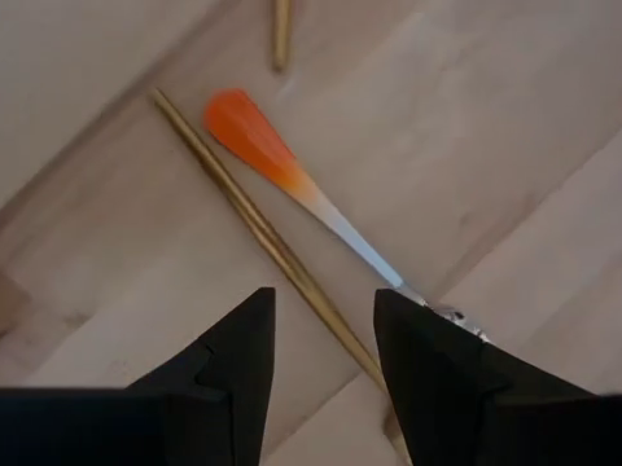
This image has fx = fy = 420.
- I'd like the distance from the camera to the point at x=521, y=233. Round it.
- 19 centimetres
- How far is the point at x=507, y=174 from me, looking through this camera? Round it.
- 18 centimetres
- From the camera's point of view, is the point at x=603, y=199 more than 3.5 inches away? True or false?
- true
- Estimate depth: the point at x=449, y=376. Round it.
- 7 centimetres
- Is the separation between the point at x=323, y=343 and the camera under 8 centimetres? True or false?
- false
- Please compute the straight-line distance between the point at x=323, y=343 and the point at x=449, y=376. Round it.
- 11 centimetres
